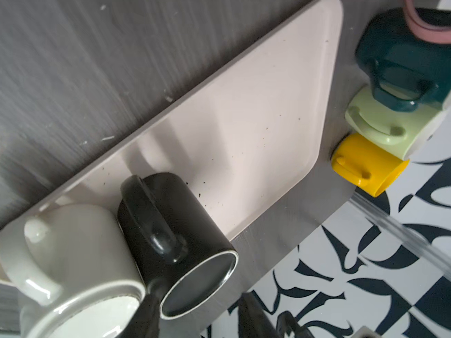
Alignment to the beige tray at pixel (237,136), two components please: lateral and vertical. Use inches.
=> Go 2.0 inches right and 0.3 inches up.
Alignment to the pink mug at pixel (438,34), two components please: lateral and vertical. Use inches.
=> Go 8.1 inches right and 4.0 inches up.
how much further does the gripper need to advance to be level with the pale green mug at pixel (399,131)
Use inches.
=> The pale green mug at pixel (399,131) is 9.6 inches ahead.
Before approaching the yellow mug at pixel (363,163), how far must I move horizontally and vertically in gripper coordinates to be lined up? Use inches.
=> The sideways and vertical offset from the gripper's axis to the yellow mug at pixel (363,163) is 11.7 inches right and 3.0 inches down.
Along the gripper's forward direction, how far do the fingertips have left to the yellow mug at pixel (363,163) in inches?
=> 12.1 inches along the approach axis.
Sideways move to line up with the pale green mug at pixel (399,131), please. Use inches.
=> That's 11.1 inches right.
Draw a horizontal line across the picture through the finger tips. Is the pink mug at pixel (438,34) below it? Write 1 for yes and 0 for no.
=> 0.
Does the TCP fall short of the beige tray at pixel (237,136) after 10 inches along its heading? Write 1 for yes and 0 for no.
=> 0
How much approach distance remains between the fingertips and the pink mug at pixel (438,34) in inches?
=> 6.2 inches more.
